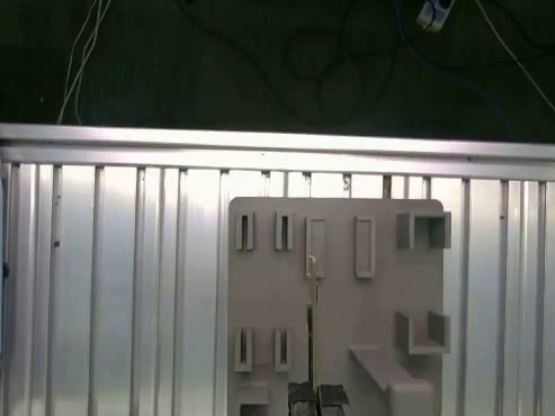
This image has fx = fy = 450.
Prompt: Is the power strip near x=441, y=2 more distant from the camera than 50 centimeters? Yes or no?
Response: Yes

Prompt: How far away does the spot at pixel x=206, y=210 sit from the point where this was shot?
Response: Approximately 43.3 centimeters

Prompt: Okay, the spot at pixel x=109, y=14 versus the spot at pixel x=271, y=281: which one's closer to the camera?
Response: The spot at pixel x=271, y=281

